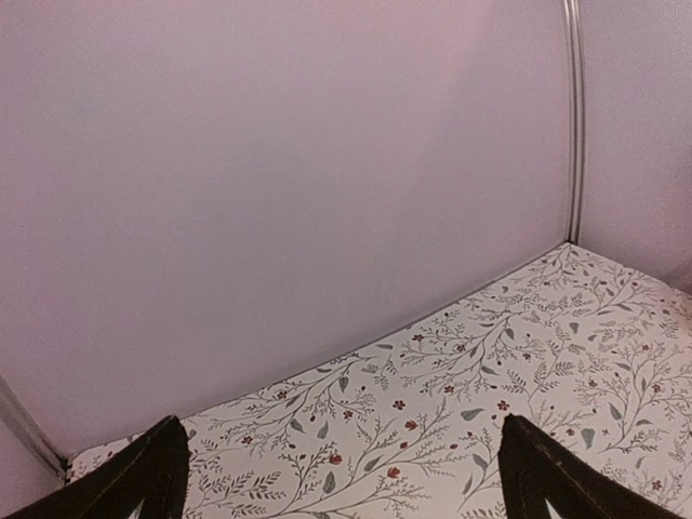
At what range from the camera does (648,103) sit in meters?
0.531

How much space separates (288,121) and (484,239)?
0.435 m

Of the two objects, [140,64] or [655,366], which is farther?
[655,366]

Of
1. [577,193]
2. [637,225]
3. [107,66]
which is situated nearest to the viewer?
[107,66]

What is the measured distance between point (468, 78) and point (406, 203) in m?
0.240

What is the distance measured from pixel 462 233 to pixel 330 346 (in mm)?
304

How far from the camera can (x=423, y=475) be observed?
36.6 centimetres

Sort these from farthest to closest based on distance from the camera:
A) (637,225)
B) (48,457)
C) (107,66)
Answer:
1. (637,225)
2. (48,457)
3. (107,66)

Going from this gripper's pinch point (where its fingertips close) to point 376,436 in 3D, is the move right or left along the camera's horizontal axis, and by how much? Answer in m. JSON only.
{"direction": "right", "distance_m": 0.043}

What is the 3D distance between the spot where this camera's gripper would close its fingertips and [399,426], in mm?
389

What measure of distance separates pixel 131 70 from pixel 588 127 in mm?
885

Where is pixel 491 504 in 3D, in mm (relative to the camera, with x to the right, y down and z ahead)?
(159, 268, 311)

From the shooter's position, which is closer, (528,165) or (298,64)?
(298,64)

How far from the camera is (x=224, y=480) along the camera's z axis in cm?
38.8

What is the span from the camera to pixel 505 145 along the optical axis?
2.039ft

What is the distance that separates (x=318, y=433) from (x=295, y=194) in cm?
31.7

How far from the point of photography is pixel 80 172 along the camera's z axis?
346mm

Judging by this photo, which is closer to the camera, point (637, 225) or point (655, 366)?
point (655, 366)

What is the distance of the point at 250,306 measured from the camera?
0.501 m

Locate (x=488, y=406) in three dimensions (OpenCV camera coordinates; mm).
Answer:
(193, 201, 436)

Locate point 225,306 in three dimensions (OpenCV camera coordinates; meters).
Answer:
(-0.161, 0.071, 0.485)

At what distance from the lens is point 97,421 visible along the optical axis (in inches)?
17.39

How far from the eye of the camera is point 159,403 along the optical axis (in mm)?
482

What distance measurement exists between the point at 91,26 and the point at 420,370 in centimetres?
62.9

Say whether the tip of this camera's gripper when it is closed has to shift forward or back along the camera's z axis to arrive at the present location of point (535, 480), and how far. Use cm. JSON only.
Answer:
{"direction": "back", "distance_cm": 2.3}

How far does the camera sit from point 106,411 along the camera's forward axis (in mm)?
445

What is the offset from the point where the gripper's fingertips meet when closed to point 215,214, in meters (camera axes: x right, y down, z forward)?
(-0.158, -0.102, 0.346)
